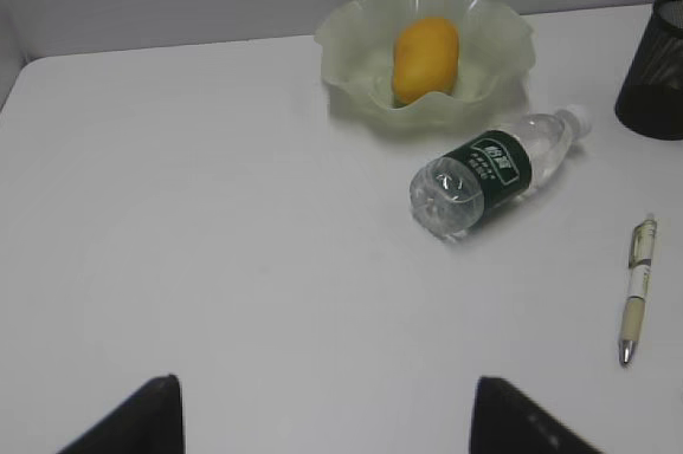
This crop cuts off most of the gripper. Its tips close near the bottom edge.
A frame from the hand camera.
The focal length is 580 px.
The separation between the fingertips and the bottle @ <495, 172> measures 13.9 inches.
